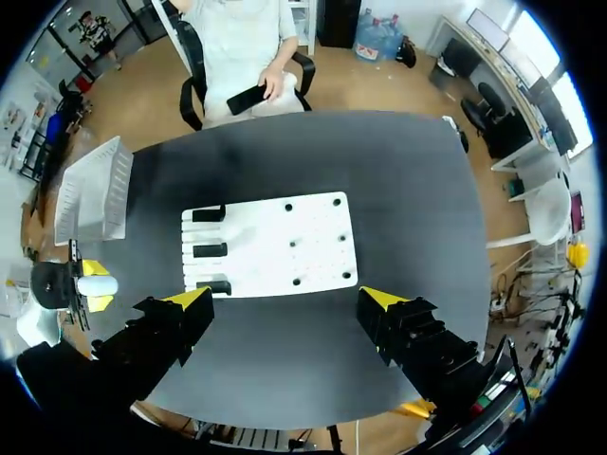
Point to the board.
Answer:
[276, 238]

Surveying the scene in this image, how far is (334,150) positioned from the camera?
14.09 inches

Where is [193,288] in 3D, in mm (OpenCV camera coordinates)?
(-176, 119, 311)

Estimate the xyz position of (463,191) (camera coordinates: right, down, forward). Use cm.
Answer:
(40.0, -6.9, 34.0)

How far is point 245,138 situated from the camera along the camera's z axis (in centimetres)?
36.8

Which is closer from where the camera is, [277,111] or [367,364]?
[367,364]

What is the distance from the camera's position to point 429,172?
1.140 ft

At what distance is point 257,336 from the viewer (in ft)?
0.982

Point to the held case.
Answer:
(98, 282)

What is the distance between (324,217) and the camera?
1.074ft

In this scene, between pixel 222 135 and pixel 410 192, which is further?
pixel 222 135

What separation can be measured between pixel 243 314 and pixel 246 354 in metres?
0.082

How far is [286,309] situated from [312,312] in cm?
4.2

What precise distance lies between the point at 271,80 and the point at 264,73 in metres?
0.052

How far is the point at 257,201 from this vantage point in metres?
0.335

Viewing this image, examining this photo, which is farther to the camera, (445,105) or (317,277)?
(445,105)

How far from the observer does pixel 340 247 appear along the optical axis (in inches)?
12.50

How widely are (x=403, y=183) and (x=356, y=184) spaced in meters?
0.102

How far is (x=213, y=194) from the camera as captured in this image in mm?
347
